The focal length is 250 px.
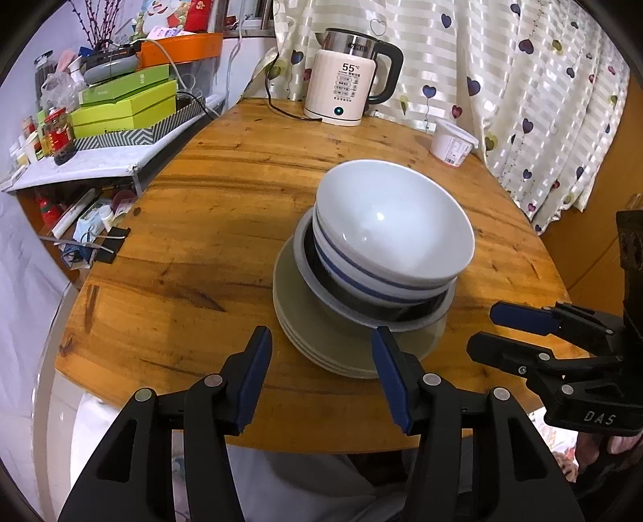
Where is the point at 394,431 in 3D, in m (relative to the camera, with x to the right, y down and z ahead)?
(0.058, 0.126, 0.155)

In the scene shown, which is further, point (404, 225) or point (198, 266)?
point (198, 266)

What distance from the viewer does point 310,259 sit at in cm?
15.8

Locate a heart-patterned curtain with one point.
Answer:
[523,80]

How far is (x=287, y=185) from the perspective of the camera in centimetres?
31.1

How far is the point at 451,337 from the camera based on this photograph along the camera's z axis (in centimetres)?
21.5

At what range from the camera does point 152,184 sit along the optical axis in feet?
0.90

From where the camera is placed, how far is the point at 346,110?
0.47 metres

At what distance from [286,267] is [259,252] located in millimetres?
60

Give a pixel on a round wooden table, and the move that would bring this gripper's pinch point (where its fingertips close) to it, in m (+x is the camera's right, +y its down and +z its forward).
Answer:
[209,225], offset (-0.119, -0.082, 0.116)

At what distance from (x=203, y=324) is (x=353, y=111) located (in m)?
0.54

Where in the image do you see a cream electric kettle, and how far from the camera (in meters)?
[345,92], 0.438 meters

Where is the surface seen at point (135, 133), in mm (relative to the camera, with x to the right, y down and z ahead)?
(-354, -262, 320)

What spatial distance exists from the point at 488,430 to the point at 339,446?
0.13 m

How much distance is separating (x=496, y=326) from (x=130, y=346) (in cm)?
37.4

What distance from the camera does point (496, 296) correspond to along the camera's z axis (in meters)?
0.26

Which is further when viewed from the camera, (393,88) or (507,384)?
(393,88)

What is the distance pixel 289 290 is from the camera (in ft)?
0.58

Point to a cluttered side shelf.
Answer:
(72, 173)

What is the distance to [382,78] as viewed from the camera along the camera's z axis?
0.50 meters

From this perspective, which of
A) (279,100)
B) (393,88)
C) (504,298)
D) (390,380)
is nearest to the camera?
(390,380)

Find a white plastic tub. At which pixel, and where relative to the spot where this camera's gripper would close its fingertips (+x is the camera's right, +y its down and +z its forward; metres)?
(452, 143), offset (0.304, -0.322, 0.320)
